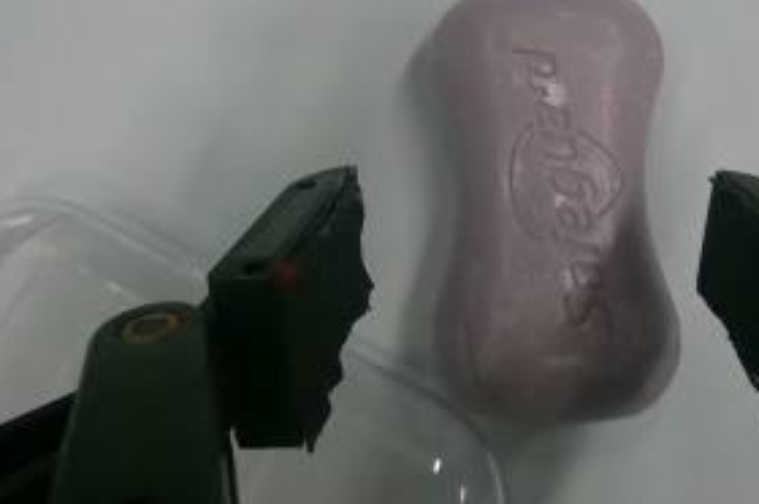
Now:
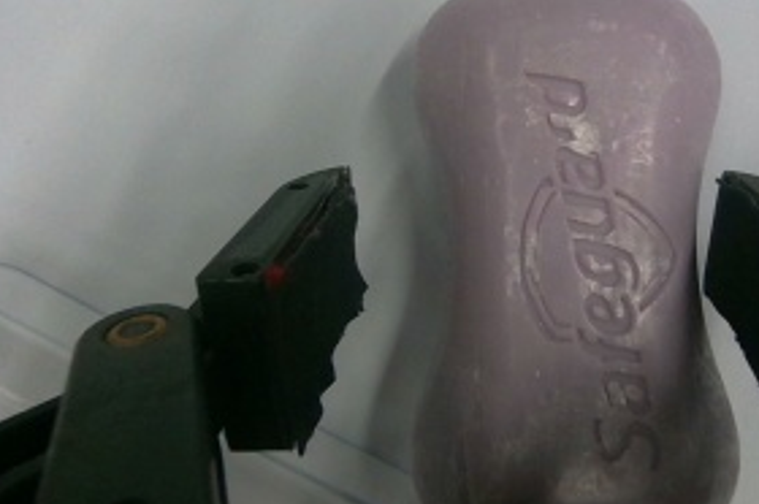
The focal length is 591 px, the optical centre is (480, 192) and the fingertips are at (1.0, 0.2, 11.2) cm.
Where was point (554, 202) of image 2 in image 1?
[534, 140]
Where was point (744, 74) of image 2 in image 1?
[686, 51]
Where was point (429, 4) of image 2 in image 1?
[444, 3]
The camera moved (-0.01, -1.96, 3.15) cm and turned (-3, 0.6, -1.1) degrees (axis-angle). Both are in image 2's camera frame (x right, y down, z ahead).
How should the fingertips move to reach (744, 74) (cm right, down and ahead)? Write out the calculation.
Same point in image 1: (686, 51)
Lens distortion: small
Corrected for the turn = (686, 51) rotated by (3, -0.6, 1.1) degrees = (685, 22)
Shift in x = 685 − 744 = -59 px
Pixels from centre = 685 − 480 = 205 px
Depth = (focal length × move right − pixels from centre × move ahead) ÷ shift = (591 × (-0.01) − 205 × 3.15) ÷ (-59) = (-5.91 − 645.75) ÷ (-59) = -651.66 ÷ (-59) = 11.0 cm
Right of the camera = (x − centre x) × depth ÷ focal length = (744 − 480) × 11.0 ÷ 591 = 4.9 cm
Down from the camera = (y − centre y) × depth ÷ focal length = (74 − 192) × 11.0 ÷ 591 = -2.2 cm
Offset = (right, down, depth) − fingertips = (4.9, -2.2, 11.0) − (1.0, 0.2, 11.2) = (3.9, -2.4, -0.2) cm
If I closed now, would that point be between the fingertips? no
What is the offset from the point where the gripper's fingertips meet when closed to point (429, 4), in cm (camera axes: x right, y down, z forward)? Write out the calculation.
Same point in image 1: (444, 3)
Lens distortion: small
Corrected for the turn = (444, 3) rotated by (3, -0.6, 1.1) degrees = (441, -33)
Shift in y = -33 − 4 = -37 px
Pixels from centre = -33 − 192 = -225 px
Depth = (focal length × move down − pixels from centre × move ahead) ÷ shift = (591 × (-1.96) − (-225) × 3.15) ÷ (-37) = (-1158.36 − (-708.75)) ÷ (-37) = -449.61 ÷ (-37) = 12.2 cm
Right of the camera = (x − centre x) × depth ÷ focal length = (429 − 480) × 12.2 ÷ 591 = -1.1 cm
Down from the camera = (y − centre y) × depth ÷ focal length = (4 − 192) × 12.2 ÷ 591 = -3.9 cm
Offset = (right, down, depth) − fingertips = (-1.1, -3.9, 12.2) − (1.0, 0.2, 11.2) = (-2.1, -4.1, 1.0) cm
If I closed now, would that point be between the fingertips? no
